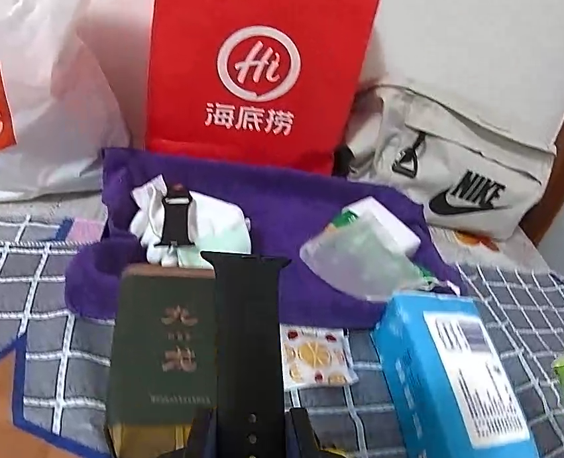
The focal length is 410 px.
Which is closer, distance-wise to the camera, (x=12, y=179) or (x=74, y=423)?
(x=74, y=423)

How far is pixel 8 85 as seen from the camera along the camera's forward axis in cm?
28.4

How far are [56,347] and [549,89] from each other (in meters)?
0.823

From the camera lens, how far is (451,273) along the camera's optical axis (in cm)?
39.7

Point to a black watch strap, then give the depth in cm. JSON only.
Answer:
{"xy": [250, 387], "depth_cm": 11.2}

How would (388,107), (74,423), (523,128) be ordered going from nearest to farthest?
(74,423)
(388,107)
(523,128)

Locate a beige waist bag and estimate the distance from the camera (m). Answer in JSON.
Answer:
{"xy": [455, 168], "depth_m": 0.498}

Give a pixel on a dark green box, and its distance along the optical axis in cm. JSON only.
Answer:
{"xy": [164, 360], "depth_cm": 20.7}

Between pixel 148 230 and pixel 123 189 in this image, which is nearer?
pixel 148 230

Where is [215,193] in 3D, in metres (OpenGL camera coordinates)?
(-0.074, 0.040, -0.454)

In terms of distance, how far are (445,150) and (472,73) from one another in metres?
0.198

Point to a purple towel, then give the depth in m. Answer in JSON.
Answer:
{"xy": [275, 200], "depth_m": 0.476}

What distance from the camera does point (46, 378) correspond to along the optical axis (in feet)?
0.769

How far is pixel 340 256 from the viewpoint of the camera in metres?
0.396

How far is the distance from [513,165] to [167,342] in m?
0.533

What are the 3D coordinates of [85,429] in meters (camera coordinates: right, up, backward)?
(-0.125, -0.123, -0.213)

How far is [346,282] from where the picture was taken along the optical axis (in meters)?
0.373

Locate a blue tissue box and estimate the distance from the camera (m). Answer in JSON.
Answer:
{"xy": [455, 392], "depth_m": 0.244}

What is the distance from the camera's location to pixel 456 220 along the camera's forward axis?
0.538m

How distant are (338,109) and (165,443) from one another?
15.34 inches

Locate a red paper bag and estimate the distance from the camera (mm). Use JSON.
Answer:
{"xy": [256, 69], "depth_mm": 412}

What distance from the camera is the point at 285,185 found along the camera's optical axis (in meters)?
0.480

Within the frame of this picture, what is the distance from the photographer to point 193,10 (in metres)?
0.364
